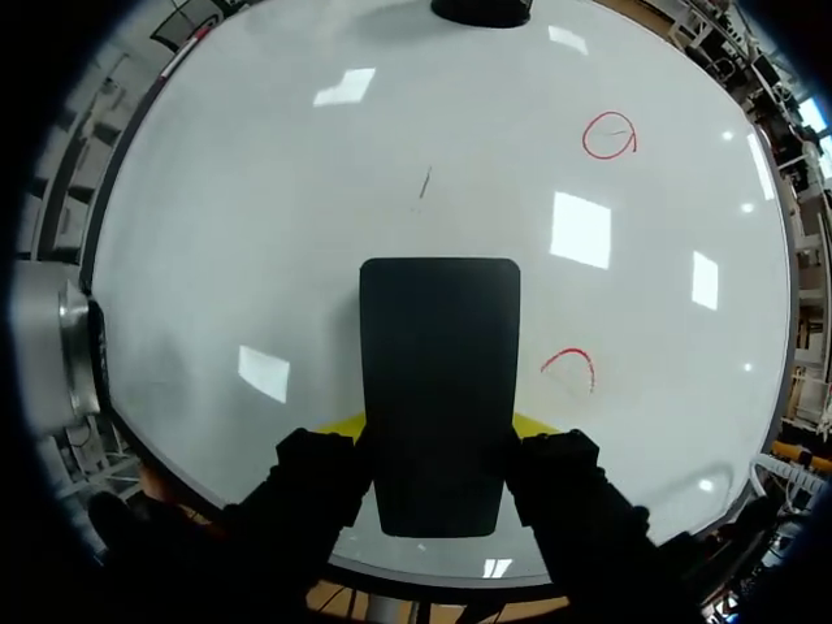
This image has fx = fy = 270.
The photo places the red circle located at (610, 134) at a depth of 11 cm.
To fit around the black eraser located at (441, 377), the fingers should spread 5 cm.
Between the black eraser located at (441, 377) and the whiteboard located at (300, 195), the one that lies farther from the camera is the whiteboard.
